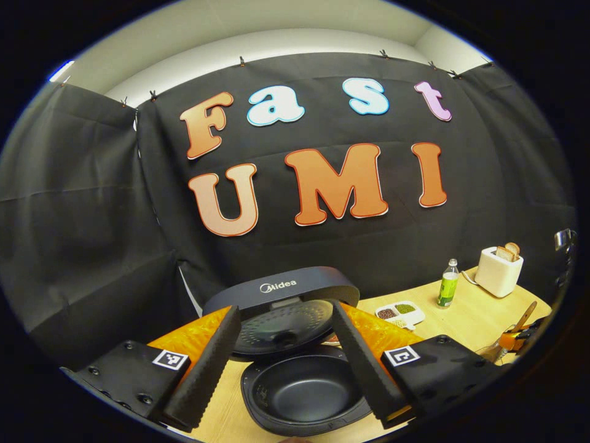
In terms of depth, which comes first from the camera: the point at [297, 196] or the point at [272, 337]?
The point at [272, 337] sits closer.
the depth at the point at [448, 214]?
The depth is 25.7 in.
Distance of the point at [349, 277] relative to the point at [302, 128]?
I'd say 27.6 in.
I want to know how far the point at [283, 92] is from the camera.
I'd estimate 26.1 in.
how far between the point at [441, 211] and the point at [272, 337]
That's roughly 31.8 in.
